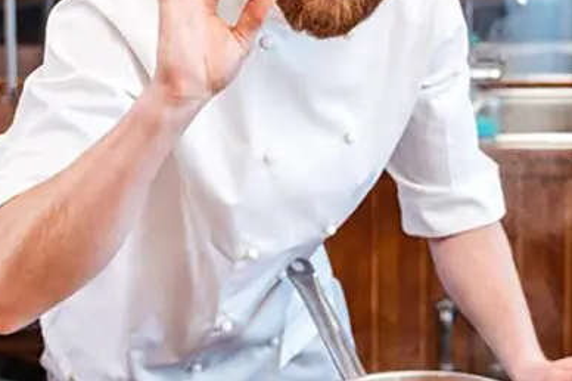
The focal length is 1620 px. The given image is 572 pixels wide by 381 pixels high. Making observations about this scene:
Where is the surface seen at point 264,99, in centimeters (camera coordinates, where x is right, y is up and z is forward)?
(-3, 14, 259)

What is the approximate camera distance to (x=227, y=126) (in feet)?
8.45

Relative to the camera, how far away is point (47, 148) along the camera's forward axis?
2276mm

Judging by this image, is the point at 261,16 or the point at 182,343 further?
the point at 182,343

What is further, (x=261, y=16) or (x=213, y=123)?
(x=213, y=123)

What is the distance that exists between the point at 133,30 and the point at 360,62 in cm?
42

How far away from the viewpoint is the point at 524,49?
15.7ft

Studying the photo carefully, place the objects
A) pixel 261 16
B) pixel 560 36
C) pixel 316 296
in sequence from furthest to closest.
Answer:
pixel 560 36 → pixel 316 296 → pixel 261 16

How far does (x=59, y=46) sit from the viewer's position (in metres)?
2.40

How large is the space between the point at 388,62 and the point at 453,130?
19 centimetres

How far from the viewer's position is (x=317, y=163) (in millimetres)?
2634

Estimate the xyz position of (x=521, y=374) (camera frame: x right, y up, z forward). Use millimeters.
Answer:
(357, -279, 2449)

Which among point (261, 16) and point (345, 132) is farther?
point (345, 132)

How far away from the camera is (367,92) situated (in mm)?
2684

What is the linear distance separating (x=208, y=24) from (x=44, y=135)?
0.40 m

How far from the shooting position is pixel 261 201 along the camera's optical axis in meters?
2.59

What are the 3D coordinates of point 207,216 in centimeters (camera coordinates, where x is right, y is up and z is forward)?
(-12, -4, 258)

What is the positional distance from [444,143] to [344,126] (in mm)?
228

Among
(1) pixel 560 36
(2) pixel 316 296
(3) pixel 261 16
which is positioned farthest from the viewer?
(1) pixel 560 36

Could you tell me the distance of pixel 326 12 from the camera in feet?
7.72

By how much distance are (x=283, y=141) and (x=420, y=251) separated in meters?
1.51

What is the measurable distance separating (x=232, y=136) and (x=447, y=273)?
48 cm

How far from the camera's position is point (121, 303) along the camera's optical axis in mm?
2658
